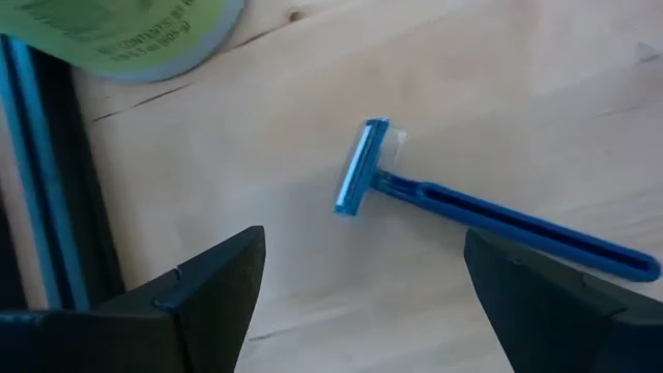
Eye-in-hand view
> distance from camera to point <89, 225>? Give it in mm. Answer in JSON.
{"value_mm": 158}
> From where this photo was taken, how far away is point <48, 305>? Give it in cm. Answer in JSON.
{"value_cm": 15.9}
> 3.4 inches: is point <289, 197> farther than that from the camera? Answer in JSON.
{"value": true}
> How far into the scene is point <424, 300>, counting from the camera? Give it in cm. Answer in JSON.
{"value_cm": 14.2}
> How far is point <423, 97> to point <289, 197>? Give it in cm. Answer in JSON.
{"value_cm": 7.4}
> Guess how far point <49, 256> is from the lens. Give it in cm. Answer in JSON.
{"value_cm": 15.4}
